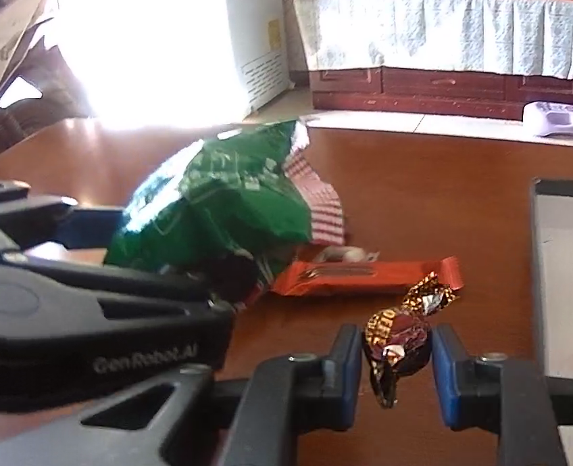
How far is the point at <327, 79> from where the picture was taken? 84.1 in.
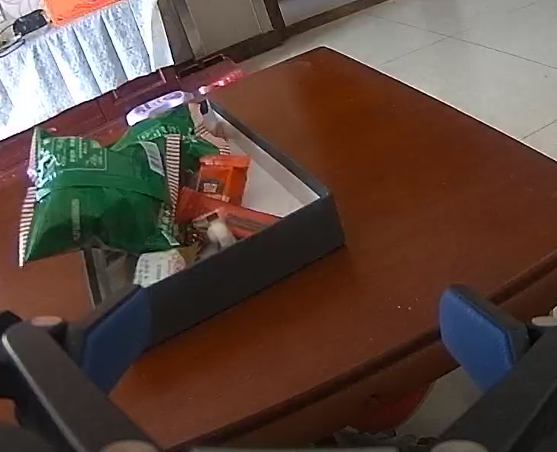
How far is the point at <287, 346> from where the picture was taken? 13.3 in.
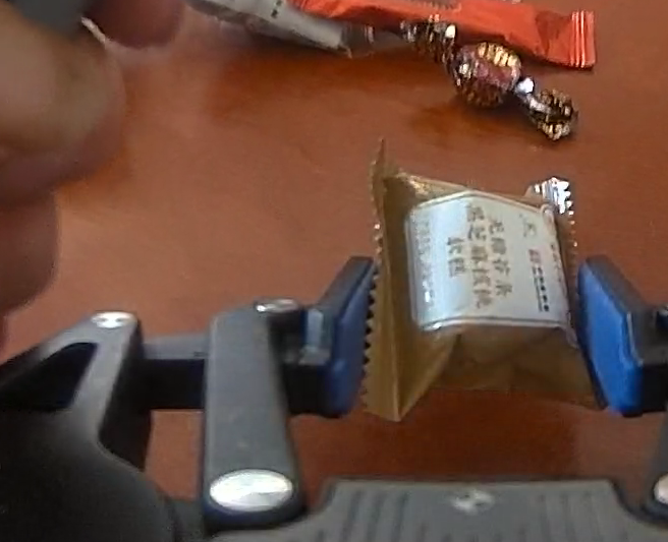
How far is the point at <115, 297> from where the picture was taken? 8.6 in.
